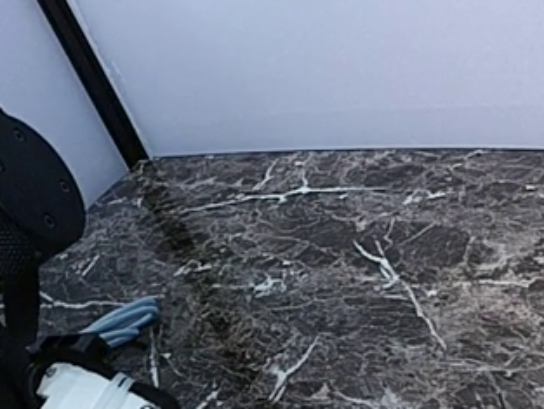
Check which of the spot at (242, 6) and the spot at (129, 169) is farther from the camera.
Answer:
spot at (129, 169)
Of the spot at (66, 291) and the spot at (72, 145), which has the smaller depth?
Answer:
spot at (66, 291)
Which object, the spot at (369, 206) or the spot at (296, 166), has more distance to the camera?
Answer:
spot at (296, 166)
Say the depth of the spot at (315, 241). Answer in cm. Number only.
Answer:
59.1
